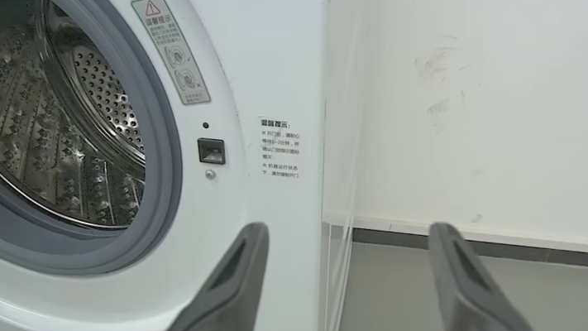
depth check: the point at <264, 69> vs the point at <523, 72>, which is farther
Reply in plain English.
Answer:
Of the point at <264, 69> and the point at <523, 72>, the one with the larger depth is the point at <523, 72>.
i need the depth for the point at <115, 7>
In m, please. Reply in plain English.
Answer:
The distance between the lens and the point at <115, 7> is 0.338 meters.
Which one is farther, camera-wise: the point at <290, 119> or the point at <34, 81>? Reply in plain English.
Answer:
Of the pair the point at <290, 119> and the point at <34, 81>, the one farther out is the point at <34, 81>.
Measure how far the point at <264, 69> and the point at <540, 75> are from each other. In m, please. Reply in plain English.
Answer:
In the real scene, the point at <264, 69> and the point at <540, 75> are separated by 0.719 meters, point to point.
